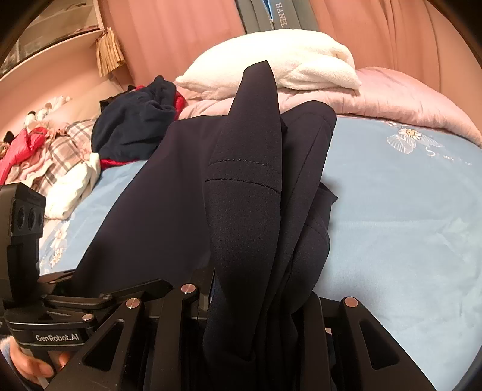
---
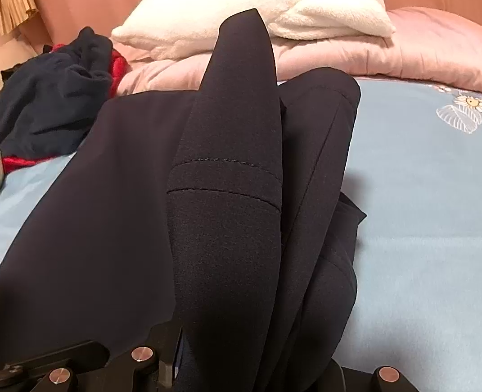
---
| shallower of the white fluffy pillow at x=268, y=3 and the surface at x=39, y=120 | The white fluffy pillow at x=268, y=3. |
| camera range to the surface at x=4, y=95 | 16 in. |
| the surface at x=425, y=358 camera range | 4 in. |
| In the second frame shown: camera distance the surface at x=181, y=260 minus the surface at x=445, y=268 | -3 in. |
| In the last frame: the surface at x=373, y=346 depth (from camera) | 5 in. |
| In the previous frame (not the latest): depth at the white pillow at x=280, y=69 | 13 in. |
